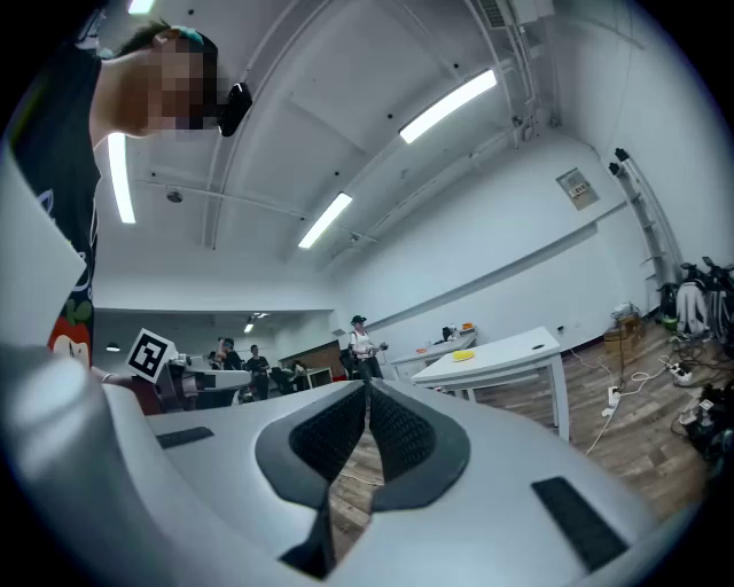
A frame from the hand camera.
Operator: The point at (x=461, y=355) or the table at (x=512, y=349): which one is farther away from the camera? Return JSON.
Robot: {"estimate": "point at (x=461, y=355)"}
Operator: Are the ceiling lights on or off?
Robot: They are on.
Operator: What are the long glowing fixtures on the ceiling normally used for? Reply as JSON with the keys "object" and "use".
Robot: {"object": "ceiling lights", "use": "lighting up a room"}
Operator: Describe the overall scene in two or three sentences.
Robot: This is a wide fisheye view of a large room with white walls, a wood-look floor and long ceiling lights, seen from behind a pair of dark gripper jaws. A person wearing a dark printed top is close by on the left, and several other people are further back. White tables stand towards the right, with cables and equipment on the floor beyond them.
